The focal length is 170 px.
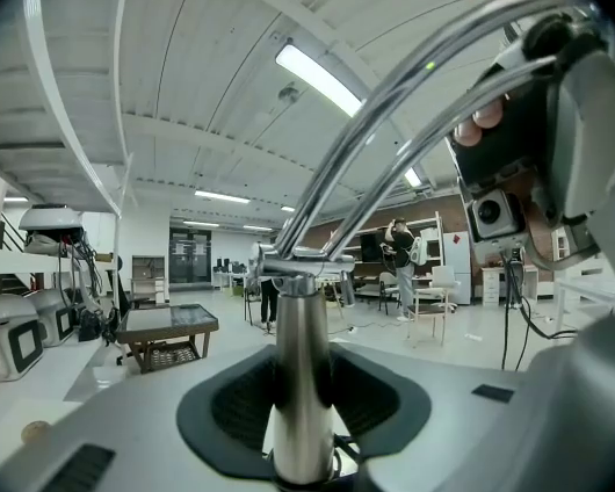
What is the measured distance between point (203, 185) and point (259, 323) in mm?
3197

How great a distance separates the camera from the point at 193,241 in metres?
4.56

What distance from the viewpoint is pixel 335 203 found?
4.88 metres

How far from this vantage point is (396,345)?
1.75 metres

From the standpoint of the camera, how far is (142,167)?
92.44 inches

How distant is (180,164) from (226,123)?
4.564 ft

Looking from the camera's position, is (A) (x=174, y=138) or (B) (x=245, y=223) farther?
(B) (x=245, y=223)

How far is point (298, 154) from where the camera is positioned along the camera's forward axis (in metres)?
2.84

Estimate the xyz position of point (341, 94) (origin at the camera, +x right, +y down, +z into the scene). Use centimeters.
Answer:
(32.4, -137.0, 130.7)

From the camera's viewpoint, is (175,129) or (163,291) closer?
(175,129)

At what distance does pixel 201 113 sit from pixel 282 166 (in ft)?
5.32

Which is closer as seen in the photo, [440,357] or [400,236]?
[440,357]

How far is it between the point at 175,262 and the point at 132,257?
123.1 centimetres

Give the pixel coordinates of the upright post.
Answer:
[303, 333]

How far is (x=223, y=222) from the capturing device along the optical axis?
470.2 centimetres

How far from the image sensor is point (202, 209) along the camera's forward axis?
4428 mm

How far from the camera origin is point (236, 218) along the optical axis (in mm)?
4911

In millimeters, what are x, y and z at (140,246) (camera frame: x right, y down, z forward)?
(-4201, -38, 3370)
